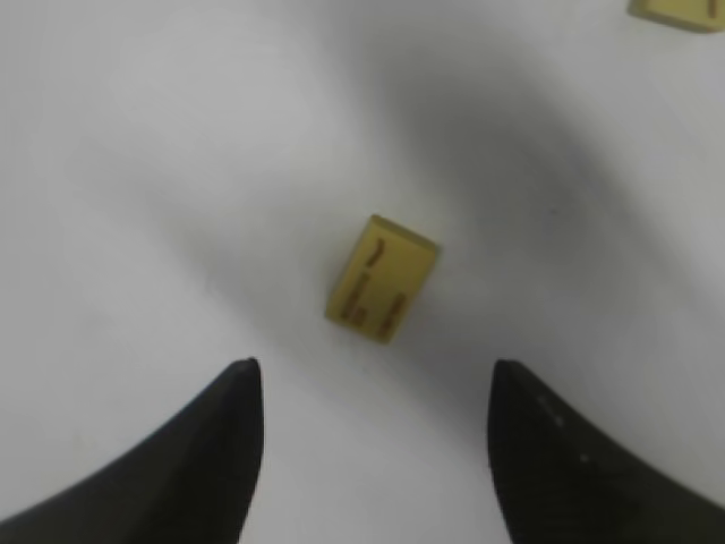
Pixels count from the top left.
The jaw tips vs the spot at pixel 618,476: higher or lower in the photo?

higher

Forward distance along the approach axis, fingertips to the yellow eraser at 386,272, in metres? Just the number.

0.05

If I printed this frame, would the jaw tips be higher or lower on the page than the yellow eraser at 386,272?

lower

